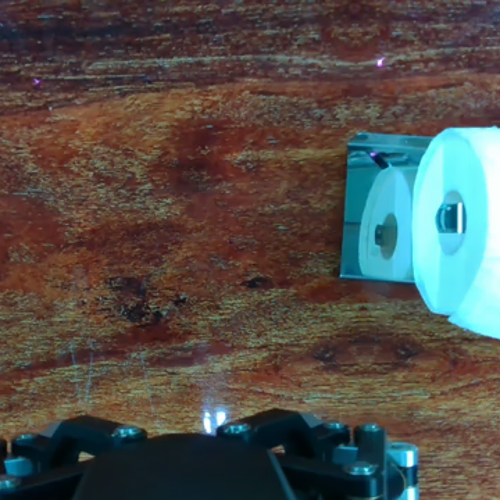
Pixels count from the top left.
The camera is 0.444 m above the table.
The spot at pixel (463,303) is 0.096 m above the table.
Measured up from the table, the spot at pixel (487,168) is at 0.113 m.
